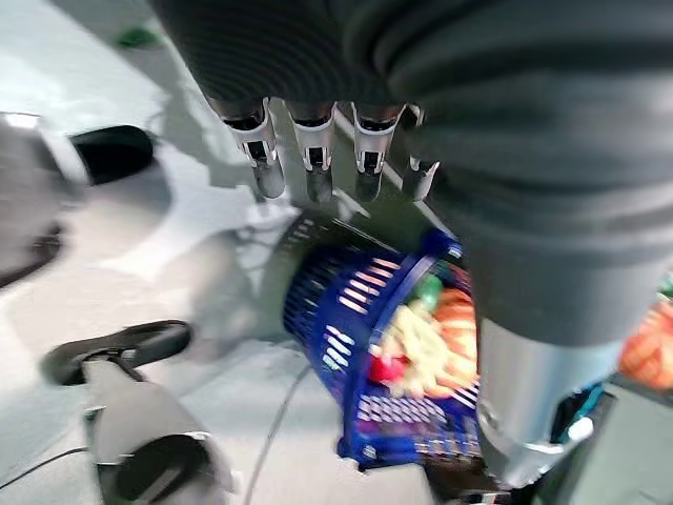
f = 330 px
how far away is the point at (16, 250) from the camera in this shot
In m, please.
0.228 metres
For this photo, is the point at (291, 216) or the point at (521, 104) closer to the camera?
the point at (521, 104)
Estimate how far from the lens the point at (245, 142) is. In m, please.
0.123 metres
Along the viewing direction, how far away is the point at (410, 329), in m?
0.545 metres
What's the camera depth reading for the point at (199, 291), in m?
0.603 metres
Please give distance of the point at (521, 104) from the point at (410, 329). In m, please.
0.523 metres
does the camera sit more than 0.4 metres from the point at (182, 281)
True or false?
true
